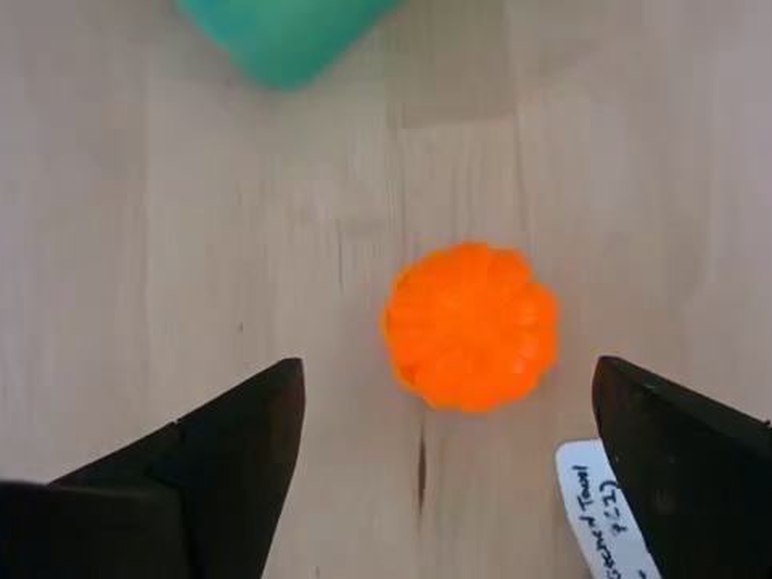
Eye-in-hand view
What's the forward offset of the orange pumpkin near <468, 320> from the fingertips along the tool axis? Approximately 4 centimeters.
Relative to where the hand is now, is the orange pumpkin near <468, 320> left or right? Right.
